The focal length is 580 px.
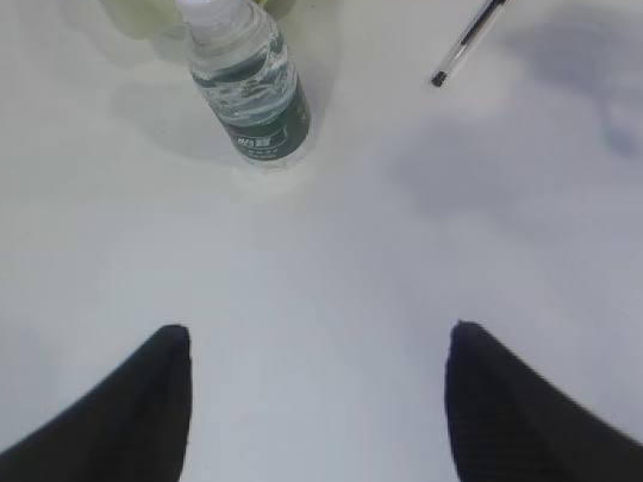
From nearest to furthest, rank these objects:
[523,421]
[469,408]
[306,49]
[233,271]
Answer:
[523,421]
[469,408]
[233,271]
[306,49]

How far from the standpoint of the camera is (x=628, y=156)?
0.40 m

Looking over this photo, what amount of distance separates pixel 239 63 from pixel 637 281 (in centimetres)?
28.0

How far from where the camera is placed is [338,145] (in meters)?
0.43

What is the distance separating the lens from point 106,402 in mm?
88

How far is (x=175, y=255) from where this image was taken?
1.388 ft

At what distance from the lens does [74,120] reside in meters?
0.46

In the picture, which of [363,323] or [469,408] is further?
[363,323]

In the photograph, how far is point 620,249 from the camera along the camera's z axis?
386 millimetres

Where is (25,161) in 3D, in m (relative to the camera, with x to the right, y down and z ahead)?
(-0.235, -0.063, 0.460)

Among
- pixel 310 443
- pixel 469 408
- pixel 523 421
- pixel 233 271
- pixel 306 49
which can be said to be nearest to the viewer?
pixel 523 421

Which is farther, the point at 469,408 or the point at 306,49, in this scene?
the point at 306,49

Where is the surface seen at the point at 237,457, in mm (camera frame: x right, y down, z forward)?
(-54, 138, 381)

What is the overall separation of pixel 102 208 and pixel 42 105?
112mm

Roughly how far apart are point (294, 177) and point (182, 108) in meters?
0.11

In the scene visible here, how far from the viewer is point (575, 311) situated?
37.9cm

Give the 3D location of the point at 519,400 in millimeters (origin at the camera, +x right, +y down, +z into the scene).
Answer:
(29, 23, 89)

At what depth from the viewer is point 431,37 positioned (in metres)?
0.44

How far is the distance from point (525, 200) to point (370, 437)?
0.19 meters

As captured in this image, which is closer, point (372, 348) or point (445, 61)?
point (372, 348)

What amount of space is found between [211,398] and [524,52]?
33.1 cm

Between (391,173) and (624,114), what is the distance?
16.4cm

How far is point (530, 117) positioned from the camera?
41.7cm
